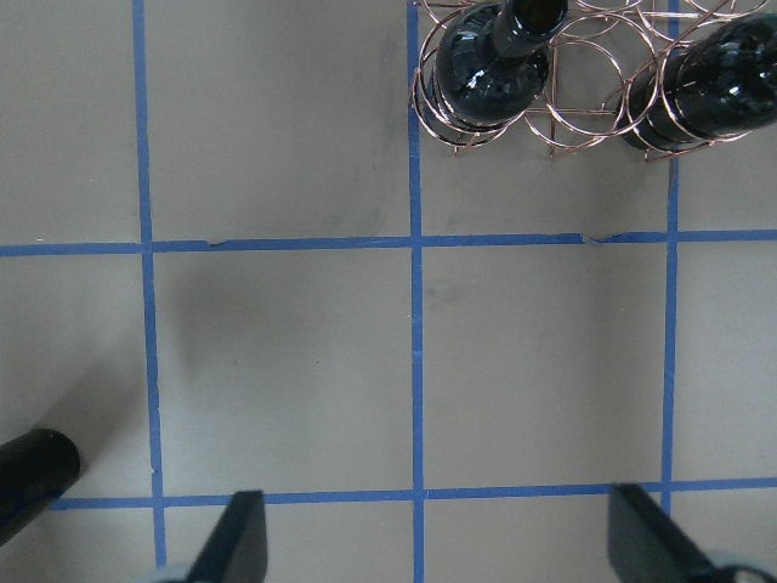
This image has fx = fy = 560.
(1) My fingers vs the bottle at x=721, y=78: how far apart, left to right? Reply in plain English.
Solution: 19.6 centimetres right.
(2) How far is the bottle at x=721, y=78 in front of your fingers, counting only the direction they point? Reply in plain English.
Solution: Roughly 20.8 centimetres ahead of the tips.
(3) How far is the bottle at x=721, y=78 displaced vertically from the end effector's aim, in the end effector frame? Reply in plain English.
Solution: Moving 17.5 centimetres up aligns it.
